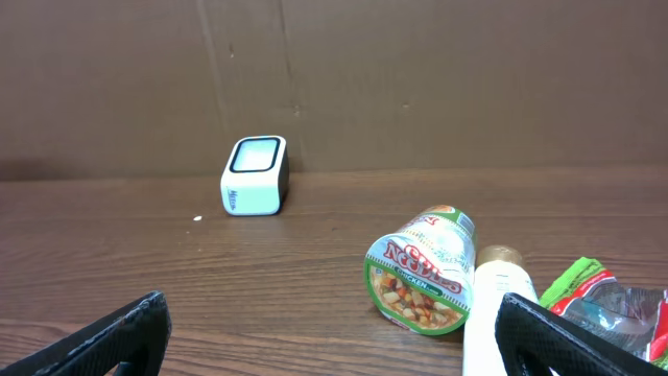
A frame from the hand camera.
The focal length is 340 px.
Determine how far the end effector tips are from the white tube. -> 21.4 centimeters
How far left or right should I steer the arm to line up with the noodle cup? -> Right by 7.4 centimeters
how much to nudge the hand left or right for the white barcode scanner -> Left by 11.3 centimeters
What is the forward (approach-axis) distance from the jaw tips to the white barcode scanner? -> 39.1 centimeters
